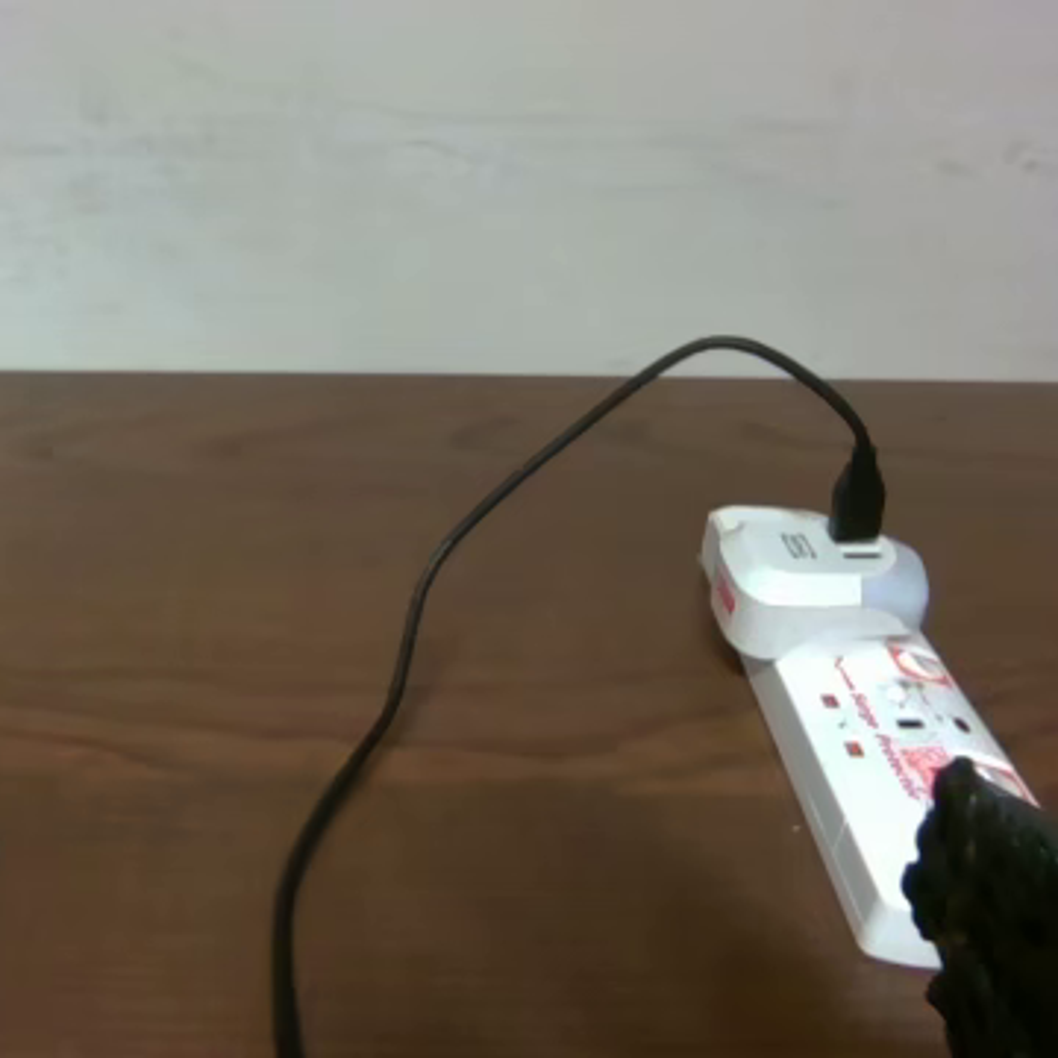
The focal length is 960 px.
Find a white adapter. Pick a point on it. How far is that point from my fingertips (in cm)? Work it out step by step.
Where the fingertips would meet: at (418, 875), depth ≈ 9.5 cm
White adapter: at (818, 601), depth ≈ 31.2 cm
Forward = object depth − fingertip depth = 31.2 − 9.5 = 21.7 cm
Right of the fingertips ≈ 13.1 cm
Down from the fingertips ≈ -1.0 cm
Straight-line distance = √(forward² + right² + down²) = √(21.7² + 13.1² + (-1.0)²) = 25.4 cm
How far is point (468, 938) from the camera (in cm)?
26.9
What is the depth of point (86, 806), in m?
0.313
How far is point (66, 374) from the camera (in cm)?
62.5
